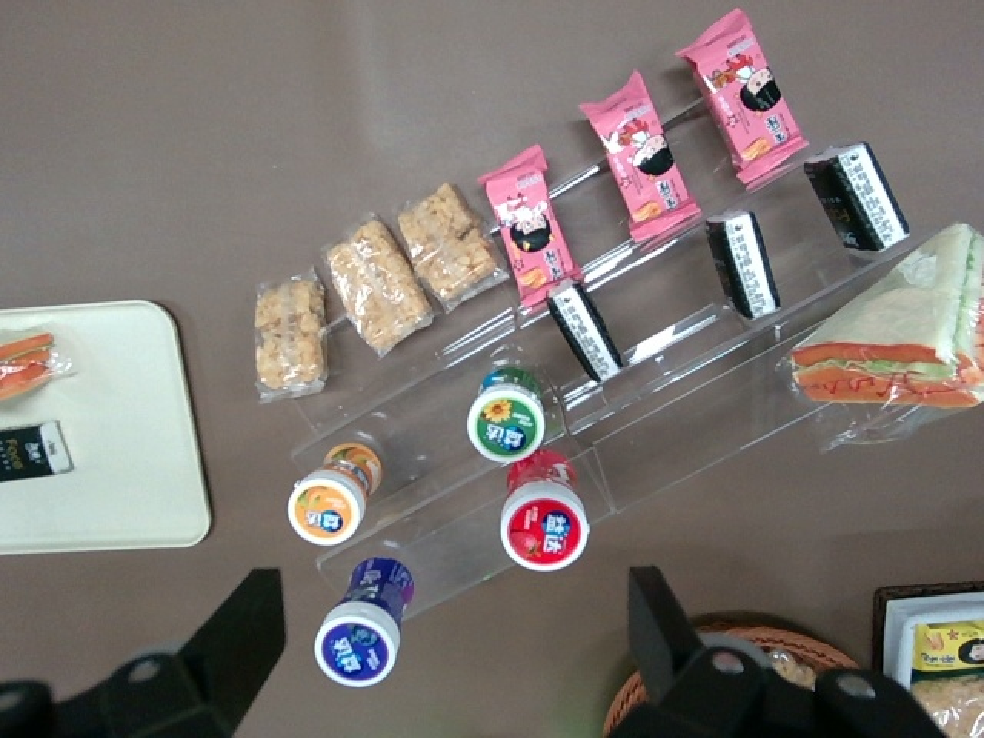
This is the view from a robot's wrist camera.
What vertical offset, in the gripper frame, lies between the lid @ <357, 641> and the gripper's approach axis? Roughly is fine. down by 0.16 meters
For alignment with the lid @ <357, 641>, what lateral step should the arm take? Roughly is fine. left by 0.08 meters
Determine the axial distance between the fingertips and the lid @ <357, 641>. Roughly is fine. 0.22 meters
